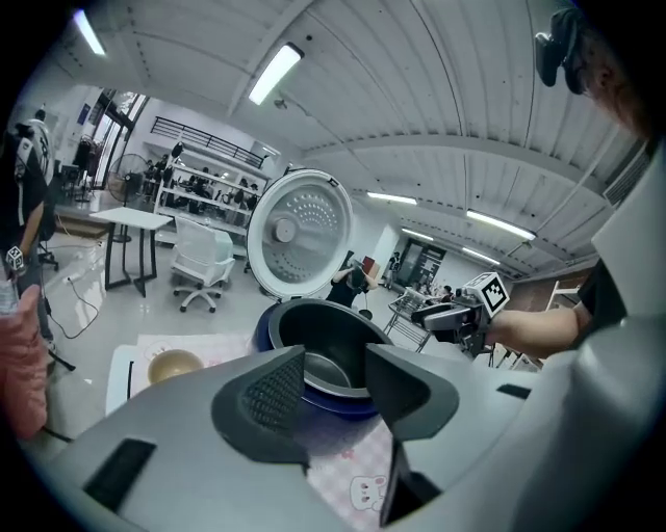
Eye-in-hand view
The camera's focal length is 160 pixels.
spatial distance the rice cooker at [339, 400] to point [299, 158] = 4.37 meters
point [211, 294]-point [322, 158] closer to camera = point [211, 294]
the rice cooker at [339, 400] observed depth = 0.16 meters
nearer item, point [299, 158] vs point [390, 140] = point [390, 140]
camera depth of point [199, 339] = 0.34 meters
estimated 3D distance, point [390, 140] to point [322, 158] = 2.04 meters
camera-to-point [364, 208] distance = 4.91 meters
